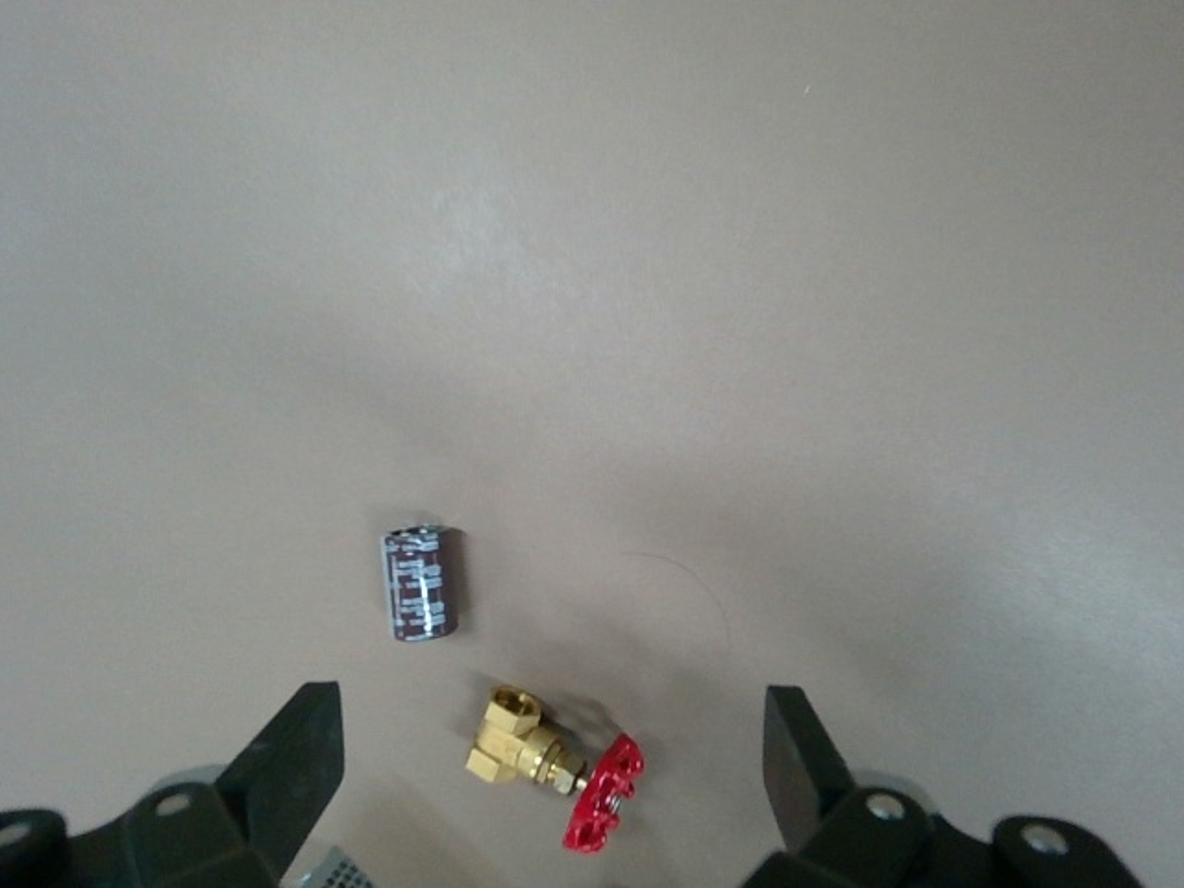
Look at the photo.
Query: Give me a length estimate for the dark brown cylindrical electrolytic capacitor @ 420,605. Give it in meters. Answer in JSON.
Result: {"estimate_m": 0.048}
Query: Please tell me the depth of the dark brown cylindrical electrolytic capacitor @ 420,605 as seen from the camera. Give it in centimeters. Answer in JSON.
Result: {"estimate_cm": 30.7}
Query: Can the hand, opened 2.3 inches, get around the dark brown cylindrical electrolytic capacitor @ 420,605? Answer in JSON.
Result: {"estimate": true}
